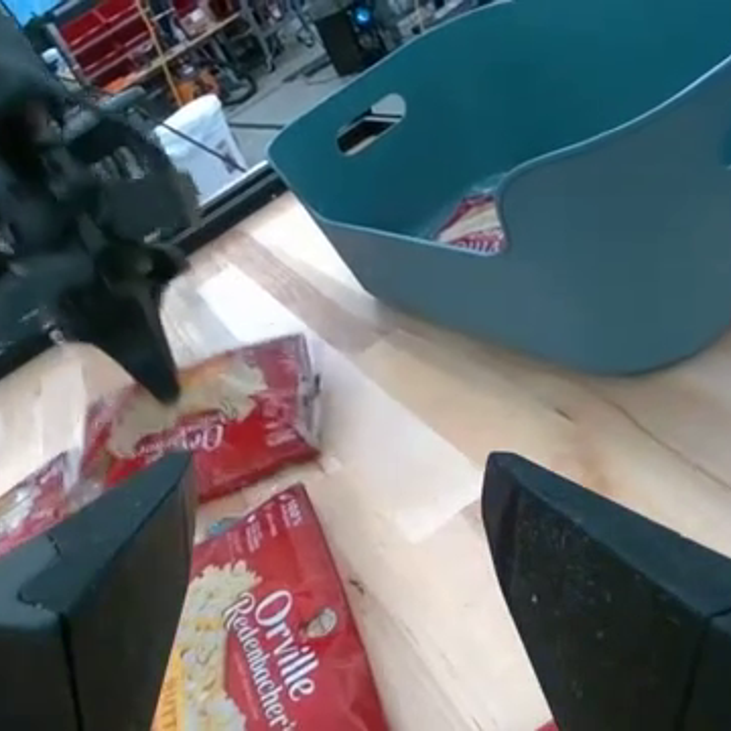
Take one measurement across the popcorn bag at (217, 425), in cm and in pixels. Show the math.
Physical span: about 15.5 cm
Endpoints: (82, 474), (317, 390)
Span in the image = sqrt((317 - 82)^2 + (474 - 390)^2) = 250 px
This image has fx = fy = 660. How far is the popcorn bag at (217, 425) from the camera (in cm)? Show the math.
Depth = focal length * physical span / span in the image = 660 * 15.5 / 250 = 40.9 cm
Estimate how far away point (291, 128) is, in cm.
43.9
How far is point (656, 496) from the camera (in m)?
0.234
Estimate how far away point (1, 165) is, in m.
0.352
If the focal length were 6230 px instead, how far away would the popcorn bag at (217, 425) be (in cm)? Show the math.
Depth = focal length * physical span / span in the image = 6230 * 15.5 / 250 = 386.3 cm
